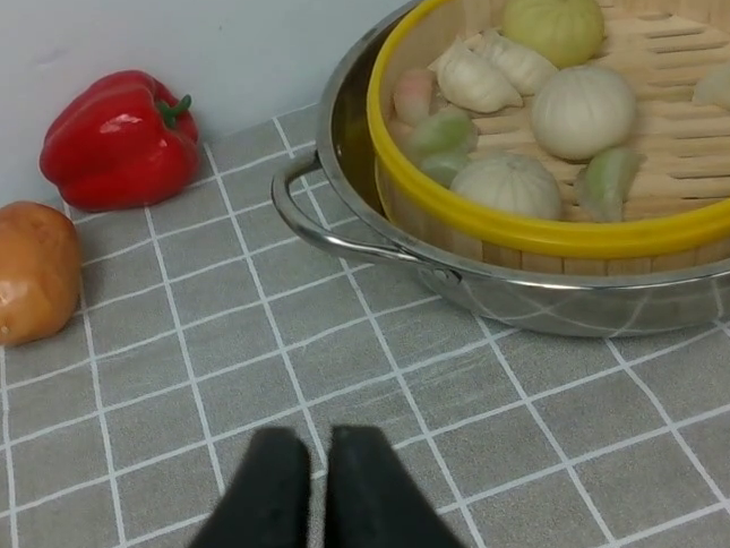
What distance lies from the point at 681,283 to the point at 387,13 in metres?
0.307

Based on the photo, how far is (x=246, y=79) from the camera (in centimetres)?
64.0

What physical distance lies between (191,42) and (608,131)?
25.7 cm

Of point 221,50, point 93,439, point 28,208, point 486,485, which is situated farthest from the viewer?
point 221,50

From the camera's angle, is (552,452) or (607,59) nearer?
(552,452)

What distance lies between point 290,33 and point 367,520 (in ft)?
1.857

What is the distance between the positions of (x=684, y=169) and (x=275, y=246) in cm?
21.6

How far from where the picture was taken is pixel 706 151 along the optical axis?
1.649 ft

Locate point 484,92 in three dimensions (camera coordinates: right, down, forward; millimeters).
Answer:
(63, -96, 541)

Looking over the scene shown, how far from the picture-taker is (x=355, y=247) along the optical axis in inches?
18.11

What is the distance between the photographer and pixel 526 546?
0.416 m

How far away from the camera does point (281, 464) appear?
0.103m

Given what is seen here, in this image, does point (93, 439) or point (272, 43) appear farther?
point (272, 43)

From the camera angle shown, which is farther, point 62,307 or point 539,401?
point 62,307

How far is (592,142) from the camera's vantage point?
500 millimetres

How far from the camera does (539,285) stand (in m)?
0.425

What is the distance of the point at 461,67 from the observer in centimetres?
54.7

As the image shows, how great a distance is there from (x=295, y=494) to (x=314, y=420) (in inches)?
15.01

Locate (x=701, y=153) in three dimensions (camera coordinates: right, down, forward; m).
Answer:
(0.160, -0.058, 0.502)

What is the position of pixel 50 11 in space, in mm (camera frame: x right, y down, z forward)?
(-177, -148, 563)

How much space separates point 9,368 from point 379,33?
27.3cm

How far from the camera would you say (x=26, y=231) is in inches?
20.65

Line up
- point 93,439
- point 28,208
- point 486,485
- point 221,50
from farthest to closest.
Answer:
point 221,50, point 28,208, point 93,439, point 486,485
